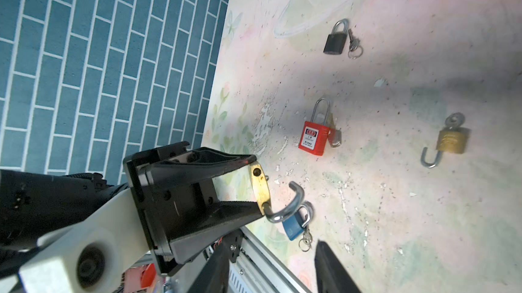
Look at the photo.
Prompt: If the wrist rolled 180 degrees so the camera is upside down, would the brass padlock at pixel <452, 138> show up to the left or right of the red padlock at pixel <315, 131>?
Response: Left

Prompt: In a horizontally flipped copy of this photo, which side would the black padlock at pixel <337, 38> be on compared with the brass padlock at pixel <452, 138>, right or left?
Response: Right

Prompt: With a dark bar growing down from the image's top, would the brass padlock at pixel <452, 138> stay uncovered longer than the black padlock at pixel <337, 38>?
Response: Yes

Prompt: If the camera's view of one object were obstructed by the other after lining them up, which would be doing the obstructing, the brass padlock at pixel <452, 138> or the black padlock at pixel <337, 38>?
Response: The brass padlock

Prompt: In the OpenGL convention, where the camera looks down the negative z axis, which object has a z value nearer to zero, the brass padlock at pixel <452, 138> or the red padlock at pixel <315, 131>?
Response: The brass padlock

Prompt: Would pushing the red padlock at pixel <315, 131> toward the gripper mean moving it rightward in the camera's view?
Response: No

